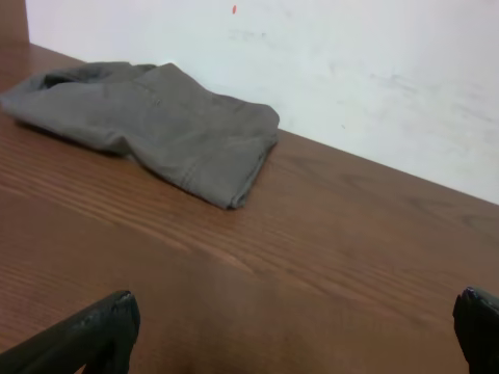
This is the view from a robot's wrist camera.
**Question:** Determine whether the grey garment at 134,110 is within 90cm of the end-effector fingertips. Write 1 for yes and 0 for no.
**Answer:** 1

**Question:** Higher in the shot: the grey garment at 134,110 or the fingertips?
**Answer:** the grey garment at 134,110

